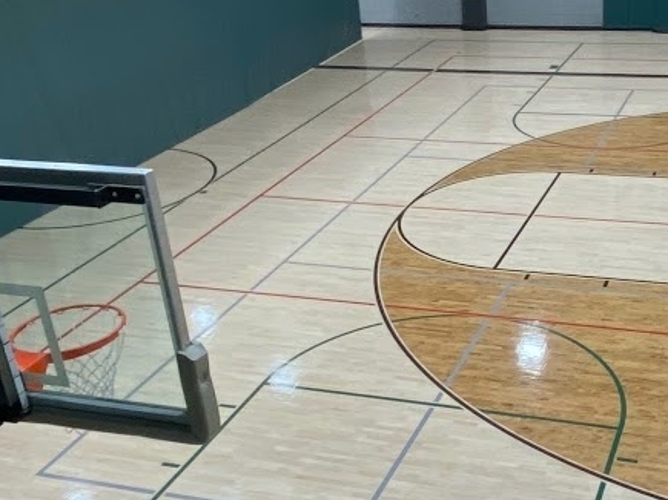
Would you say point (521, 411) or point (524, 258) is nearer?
point (521, 411)

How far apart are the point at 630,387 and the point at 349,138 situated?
7262 mm

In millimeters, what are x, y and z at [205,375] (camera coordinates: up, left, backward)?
(-436, 429, -3528)

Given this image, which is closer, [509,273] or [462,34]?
[509,273]

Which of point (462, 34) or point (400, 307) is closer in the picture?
point (400, 307)

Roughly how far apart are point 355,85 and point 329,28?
2200mm

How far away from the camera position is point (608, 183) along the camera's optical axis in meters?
11.0

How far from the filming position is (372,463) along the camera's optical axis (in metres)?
6.46

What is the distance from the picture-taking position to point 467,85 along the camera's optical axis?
1568cm

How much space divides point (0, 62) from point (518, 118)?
6456mm

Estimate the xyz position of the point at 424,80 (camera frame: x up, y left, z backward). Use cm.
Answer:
(274, -152, -1626)

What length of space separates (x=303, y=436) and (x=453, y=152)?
20.9 feet

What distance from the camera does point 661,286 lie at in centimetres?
845

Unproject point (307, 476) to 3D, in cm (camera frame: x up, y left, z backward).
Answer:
(-146, 15, -642)

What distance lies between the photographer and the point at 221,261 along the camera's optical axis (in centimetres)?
989

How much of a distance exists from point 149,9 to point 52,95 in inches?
83.6

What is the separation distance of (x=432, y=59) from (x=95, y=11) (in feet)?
23.1

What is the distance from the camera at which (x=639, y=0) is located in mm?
18433

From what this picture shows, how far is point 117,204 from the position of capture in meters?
3.44

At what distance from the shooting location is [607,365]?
7.26 meters

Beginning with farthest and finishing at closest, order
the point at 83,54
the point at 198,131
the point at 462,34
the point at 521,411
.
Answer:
the point at 462,34, the point at 198,131, the point at 83,54, the point at 521,411

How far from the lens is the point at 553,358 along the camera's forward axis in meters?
7.46

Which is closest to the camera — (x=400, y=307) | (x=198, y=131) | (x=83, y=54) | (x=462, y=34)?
(x=400, y=307)
